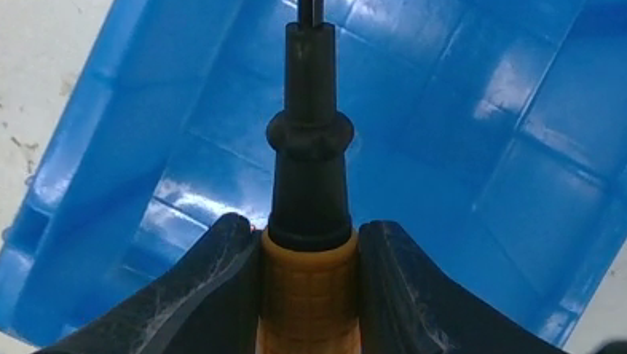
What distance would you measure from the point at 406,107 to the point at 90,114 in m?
0.143

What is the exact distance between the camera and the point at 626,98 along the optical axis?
20.1 cm

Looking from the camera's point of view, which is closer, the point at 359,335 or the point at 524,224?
the point at 359,335

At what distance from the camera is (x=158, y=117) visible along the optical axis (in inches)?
9.72

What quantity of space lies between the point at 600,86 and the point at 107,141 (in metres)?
0.159

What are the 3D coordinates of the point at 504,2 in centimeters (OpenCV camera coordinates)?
(7.8, -7.1, 27.8)

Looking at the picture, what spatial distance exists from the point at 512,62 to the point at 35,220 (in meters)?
0.192

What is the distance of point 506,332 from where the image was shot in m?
0.084

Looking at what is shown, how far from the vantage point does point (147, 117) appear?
0.234 metres

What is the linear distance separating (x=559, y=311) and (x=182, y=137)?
0.173 meters

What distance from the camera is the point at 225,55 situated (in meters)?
0.289

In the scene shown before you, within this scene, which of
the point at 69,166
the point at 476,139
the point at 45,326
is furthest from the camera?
the point at 476,139

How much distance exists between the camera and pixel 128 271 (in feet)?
1.014

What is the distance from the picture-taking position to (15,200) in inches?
12.18

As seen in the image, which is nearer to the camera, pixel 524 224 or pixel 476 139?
pixel 524 224

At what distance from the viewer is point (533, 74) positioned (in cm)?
28.2

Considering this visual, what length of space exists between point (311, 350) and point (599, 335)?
0.698 ft

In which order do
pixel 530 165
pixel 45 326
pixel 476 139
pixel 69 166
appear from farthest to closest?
1. pixel 476 139
2. pixel 530 165
3. pixel 45 326
4. pixel 69 166

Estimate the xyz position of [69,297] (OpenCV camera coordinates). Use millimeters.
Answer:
(-87, 43, 251)

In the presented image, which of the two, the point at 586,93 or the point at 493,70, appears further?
the point at 493,70

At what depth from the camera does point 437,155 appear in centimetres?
29.2

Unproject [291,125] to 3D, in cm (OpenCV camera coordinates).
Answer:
(-0.4, -1.0, 12.5)

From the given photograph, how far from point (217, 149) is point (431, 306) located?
0.707 feet
